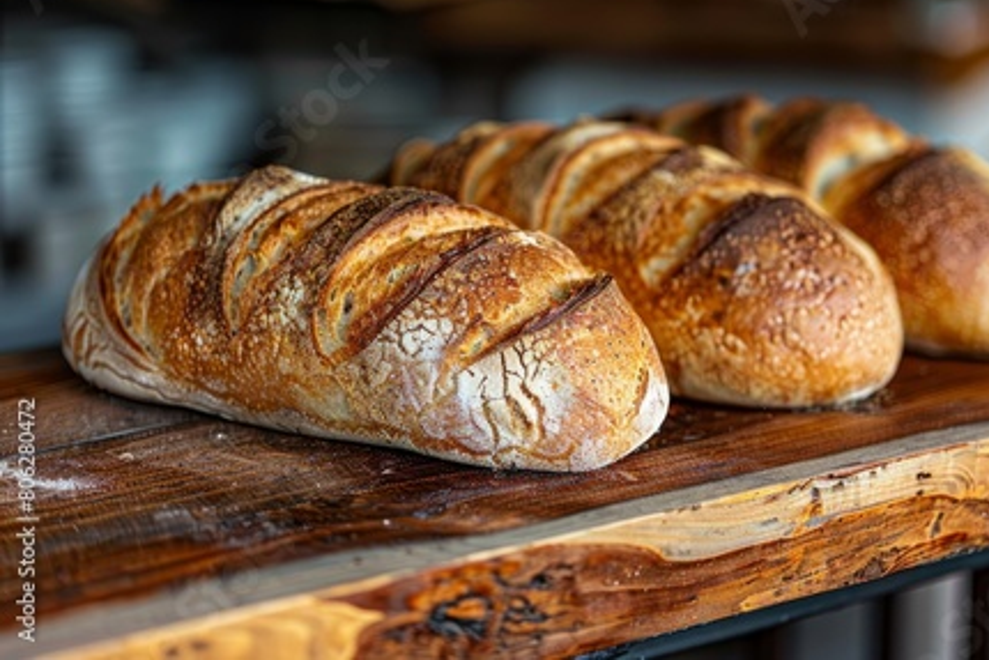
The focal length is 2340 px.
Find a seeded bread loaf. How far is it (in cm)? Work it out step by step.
Position in the image: (691, 256)
Endpoints: (410, 146), (898, 362)
Span in pixels = √((898 − 410)² + (362 − 146)²) = 534 px
True span ≈ 23.8 cm
Depth = focal length × true span ÷ span in pixels = 2340 × 23.8 ÷ 534 = 104.3 cm
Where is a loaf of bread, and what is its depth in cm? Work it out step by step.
Position in the image: (369, 325)
Endpoints: (83, 274), (663, 375)
Span in pixels = √((663 − 83)² + (375 − 274)²) = 589 px
True span ≈ 24.2 cm
Depth = focal length × true span ÷ span in pixels = 2340 × 24.2 ÷ 589 = 96.1 cm
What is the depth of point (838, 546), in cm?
92.5
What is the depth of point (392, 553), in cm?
83.9
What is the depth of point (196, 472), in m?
0.93
